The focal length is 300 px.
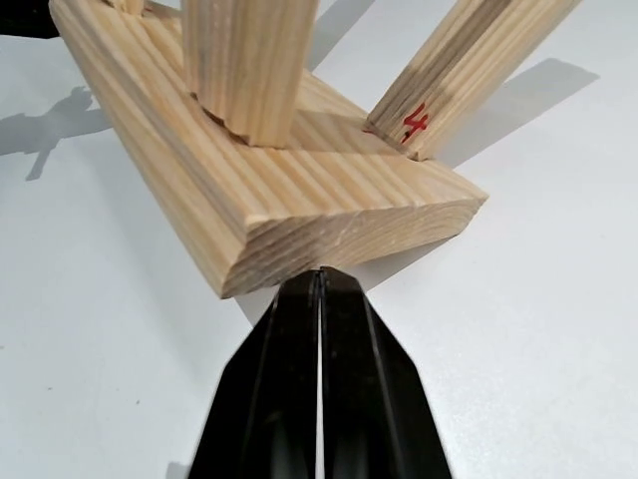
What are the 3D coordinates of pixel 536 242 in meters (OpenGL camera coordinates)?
(0.115, 0.008, -0.159)

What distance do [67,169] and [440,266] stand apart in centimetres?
31.2

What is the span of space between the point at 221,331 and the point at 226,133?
0.345 feet

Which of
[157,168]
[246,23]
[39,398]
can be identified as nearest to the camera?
[246,23]

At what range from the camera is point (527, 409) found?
0.124 metres

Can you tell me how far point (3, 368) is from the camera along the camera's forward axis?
0.575 feet

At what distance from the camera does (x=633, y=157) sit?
175mm

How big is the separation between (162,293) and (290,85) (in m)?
0.144

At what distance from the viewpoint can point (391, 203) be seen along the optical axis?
103 mm

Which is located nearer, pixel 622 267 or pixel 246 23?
pixel 246 23

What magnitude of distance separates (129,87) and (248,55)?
0.057 meters

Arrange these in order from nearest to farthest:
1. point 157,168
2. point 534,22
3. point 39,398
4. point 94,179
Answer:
point 157,168
point 534,22
point 39,398
point 94,179

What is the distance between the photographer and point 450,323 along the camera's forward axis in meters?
0.147

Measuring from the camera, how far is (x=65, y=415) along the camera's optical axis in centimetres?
15.4

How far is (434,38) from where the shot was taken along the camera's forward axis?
14.1cm

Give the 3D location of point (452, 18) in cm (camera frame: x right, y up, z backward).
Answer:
(5.9, 10.6, -13.4)

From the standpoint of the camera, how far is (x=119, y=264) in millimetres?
197

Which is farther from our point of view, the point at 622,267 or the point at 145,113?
the point at 622,267

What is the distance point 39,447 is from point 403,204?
0.691 feet

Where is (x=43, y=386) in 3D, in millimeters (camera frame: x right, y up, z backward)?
(-152, -71, -165)

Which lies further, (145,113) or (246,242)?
(145,113)

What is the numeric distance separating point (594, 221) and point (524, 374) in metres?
0.095

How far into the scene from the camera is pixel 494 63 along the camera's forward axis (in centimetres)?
13.7
